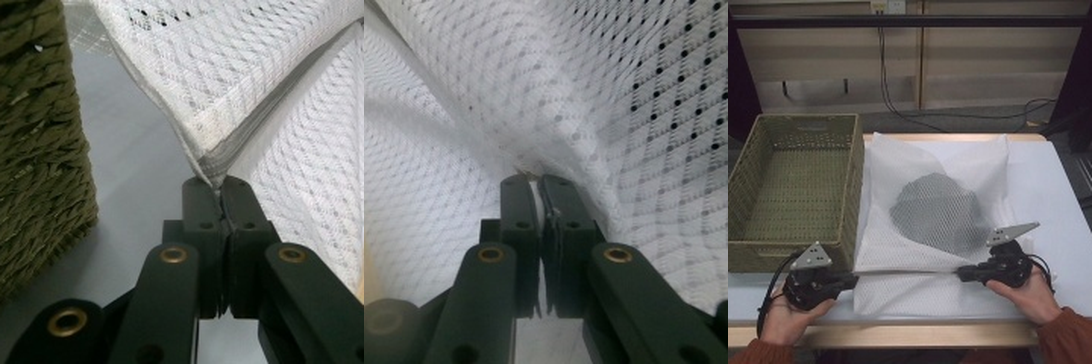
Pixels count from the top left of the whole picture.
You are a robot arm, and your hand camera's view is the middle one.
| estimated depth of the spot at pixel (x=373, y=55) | 215 millimeters |
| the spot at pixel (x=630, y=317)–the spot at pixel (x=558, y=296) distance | 27 millimeters |
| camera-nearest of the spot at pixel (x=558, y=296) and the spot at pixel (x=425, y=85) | the spot at pixel (x=558, y=296) |
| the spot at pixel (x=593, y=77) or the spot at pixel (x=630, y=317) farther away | the spot at pixel (x=593, y=77) |
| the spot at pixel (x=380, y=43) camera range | 216 millimeters |
